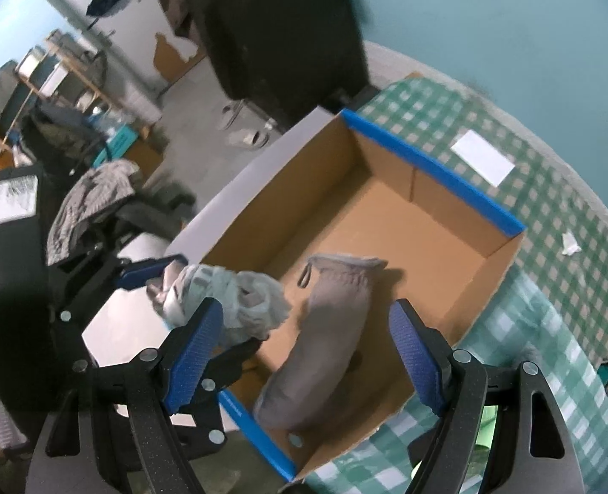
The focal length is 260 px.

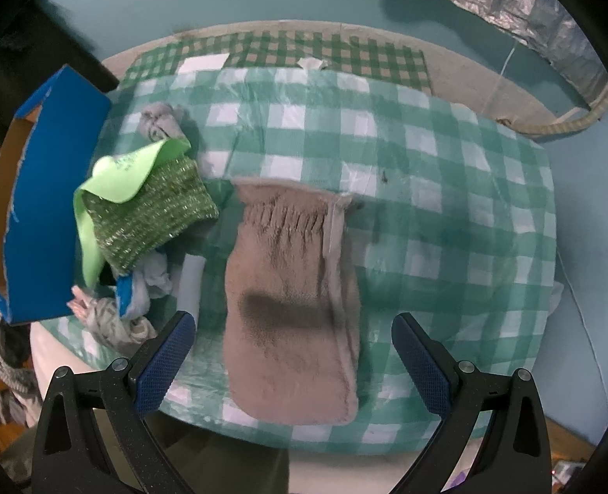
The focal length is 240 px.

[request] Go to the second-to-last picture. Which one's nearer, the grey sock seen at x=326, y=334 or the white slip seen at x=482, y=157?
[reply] The grey sock
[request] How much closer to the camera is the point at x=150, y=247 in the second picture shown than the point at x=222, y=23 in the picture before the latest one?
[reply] 386 millimeters
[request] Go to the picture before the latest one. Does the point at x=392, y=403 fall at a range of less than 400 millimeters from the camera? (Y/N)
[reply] Y
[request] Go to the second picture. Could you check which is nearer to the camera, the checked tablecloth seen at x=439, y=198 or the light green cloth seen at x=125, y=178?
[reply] The light green cloth
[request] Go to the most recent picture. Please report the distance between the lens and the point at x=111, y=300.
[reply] 165 millimeters
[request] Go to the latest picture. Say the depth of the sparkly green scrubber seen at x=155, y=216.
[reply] 164 millimeters
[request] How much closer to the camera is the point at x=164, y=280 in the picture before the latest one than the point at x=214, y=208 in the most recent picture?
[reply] 39 millimeters
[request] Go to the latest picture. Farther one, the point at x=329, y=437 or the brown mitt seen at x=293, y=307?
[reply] The point at x=329, y=437
